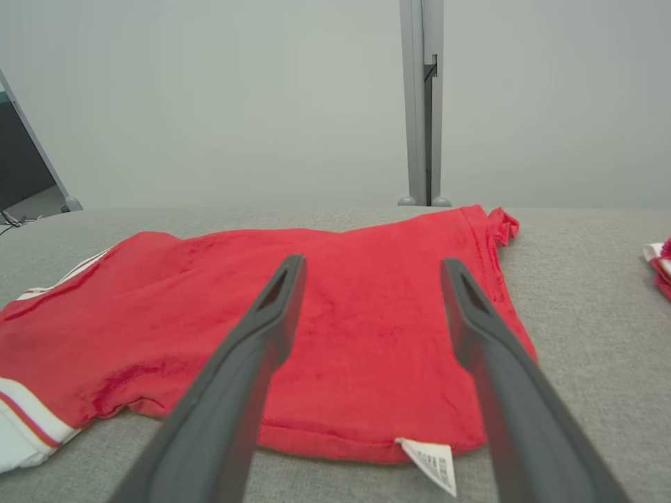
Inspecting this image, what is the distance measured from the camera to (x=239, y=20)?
61.6cm

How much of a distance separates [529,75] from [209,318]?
0.573m

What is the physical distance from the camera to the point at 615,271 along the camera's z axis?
0.782 ft

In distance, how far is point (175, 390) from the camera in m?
0.198

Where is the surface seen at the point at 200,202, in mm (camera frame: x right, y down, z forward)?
(-330, -123, 881)

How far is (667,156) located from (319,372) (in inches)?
26.18

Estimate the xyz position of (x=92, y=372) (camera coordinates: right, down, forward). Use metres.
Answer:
(-0.146, 0.073, 0.219)

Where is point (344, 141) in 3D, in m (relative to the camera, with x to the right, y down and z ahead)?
(0.017, -0.217, 0.669)

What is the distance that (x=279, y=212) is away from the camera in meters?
0.443

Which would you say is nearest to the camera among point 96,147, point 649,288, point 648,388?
point 648,388

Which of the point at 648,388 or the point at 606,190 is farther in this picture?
the point at 606,190

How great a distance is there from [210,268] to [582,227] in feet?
1.117

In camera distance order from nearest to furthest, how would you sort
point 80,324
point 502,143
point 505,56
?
point 80,324 < point 505,56 < point 502,143

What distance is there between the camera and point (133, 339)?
24.2 centimetres

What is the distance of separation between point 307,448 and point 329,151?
60.3 centimetres

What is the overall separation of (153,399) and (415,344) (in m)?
0.149

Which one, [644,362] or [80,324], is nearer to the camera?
[644,362]

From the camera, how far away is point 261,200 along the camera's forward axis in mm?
814

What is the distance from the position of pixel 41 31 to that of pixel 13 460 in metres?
0.944

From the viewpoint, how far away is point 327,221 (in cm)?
38.9

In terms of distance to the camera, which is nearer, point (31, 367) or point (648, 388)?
point (648, 388)

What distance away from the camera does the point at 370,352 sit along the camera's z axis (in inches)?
7.68

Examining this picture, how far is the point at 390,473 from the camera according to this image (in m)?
0.156
